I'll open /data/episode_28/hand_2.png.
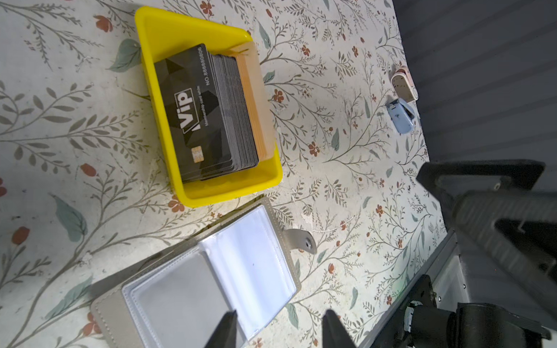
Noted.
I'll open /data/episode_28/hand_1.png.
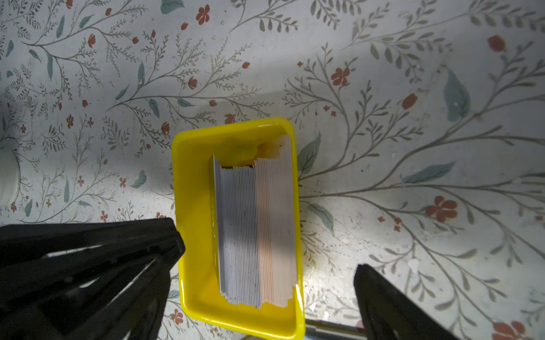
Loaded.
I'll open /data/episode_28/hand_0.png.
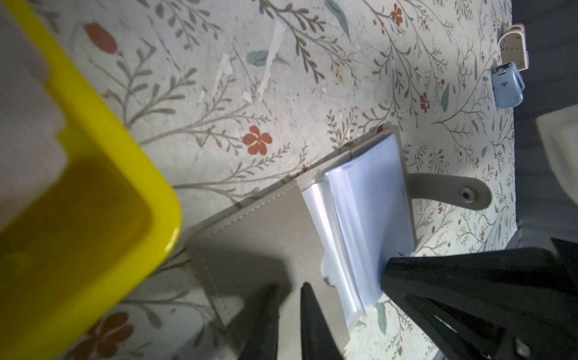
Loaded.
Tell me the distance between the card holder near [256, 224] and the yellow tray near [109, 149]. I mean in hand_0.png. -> 6.6cm
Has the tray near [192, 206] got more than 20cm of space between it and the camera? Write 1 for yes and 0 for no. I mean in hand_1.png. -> 0
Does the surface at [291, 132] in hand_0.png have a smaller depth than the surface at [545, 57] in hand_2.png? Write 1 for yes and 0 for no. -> 1
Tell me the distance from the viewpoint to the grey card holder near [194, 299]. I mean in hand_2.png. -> 18.4cm
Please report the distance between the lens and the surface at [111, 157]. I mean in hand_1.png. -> 23.3cm
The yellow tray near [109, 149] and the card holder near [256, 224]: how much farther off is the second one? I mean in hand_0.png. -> 5.8cm
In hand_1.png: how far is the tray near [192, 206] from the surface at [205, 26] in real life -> 15.9cm
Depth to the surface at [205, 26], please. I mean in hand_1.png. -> 18.3cm
